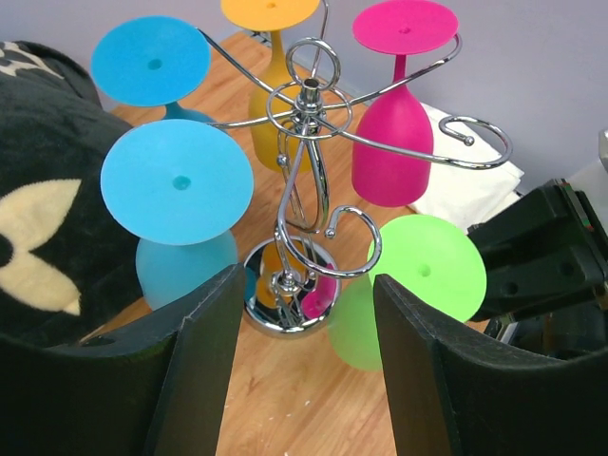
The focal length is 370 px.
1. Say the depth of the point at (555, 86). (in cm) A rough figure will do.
55 cm.
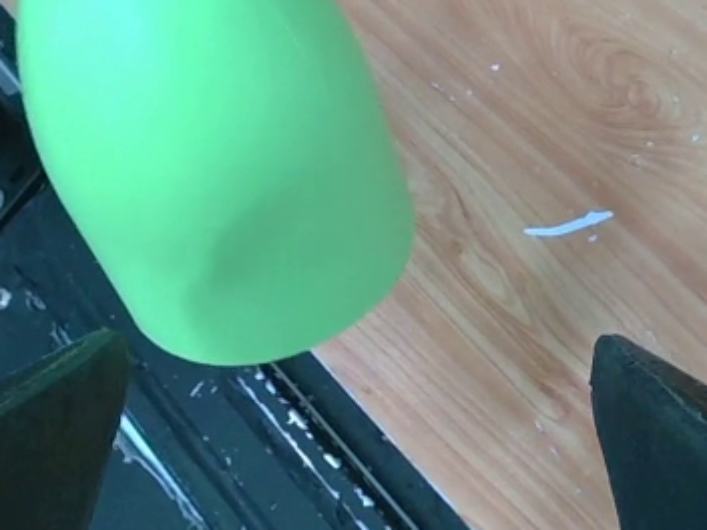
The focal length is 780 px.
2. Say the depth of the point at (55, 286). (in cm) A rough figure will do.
39 cm.
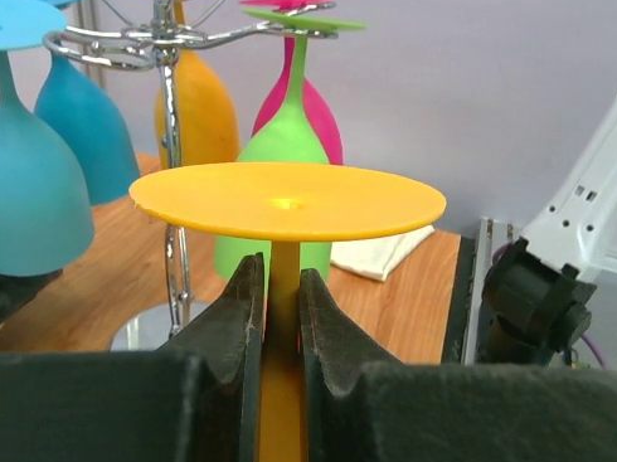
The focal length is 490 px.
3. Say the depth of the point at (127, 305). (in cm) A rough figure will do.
56 cm.
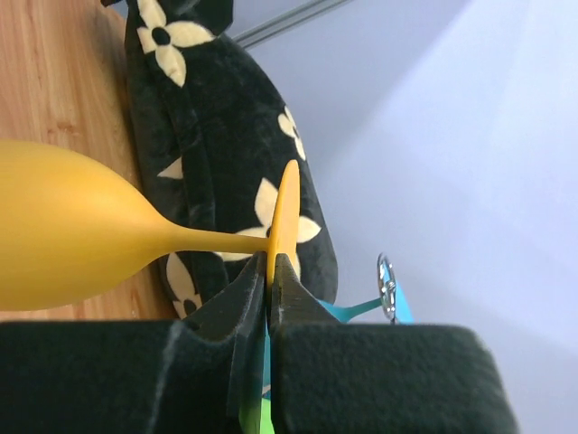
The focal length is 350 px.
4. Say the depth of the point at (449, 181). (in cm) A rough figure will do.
73 cm.
